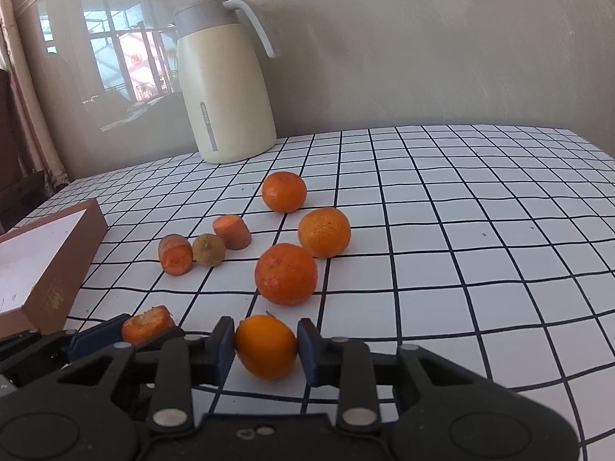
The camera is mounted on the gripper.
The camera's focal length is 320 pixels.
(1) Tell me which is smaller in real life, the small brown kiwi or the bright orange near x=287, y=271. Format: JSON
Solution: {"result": "small brown kiwi"}
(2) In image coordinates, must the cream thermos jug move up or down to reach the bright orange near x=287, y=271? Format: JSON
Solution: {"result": "down"}
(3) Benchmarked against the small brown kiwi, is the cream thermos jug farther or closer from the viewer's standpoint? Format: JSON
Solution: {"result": "farther"}
